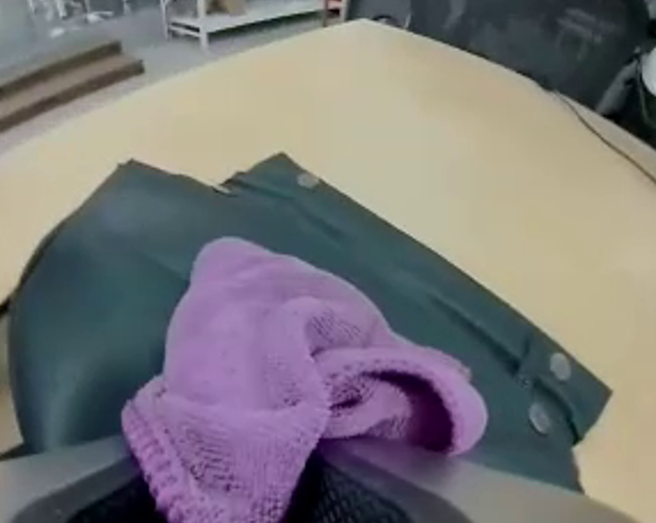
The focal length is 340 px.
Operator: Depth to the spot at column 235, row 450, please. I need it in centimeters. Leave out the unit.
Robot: 6.7
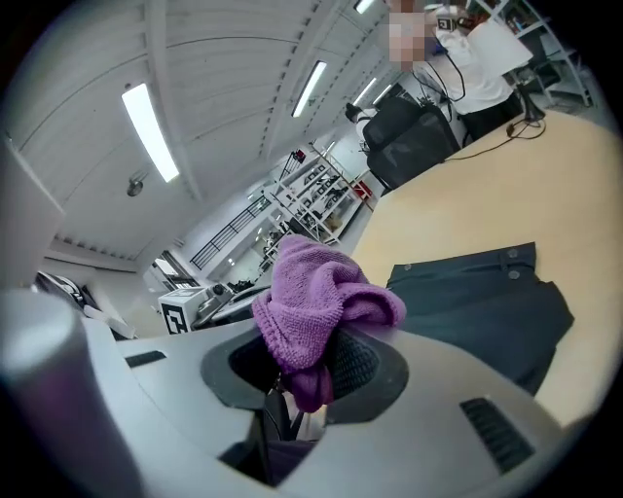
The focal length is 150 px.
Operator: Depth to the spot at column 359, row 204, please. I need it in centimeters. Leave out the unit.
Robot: 399.6
